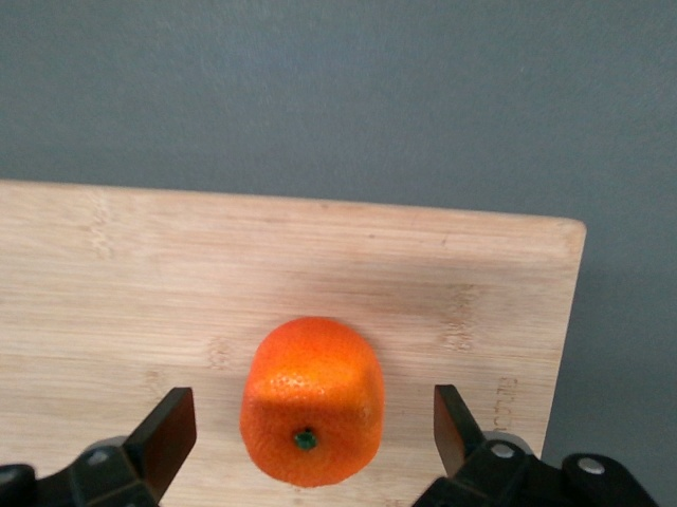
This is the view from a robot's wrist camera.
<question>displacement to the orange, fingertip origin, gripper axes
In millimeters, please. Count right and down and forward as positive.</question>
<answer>(-1, 1, 0)</answer>
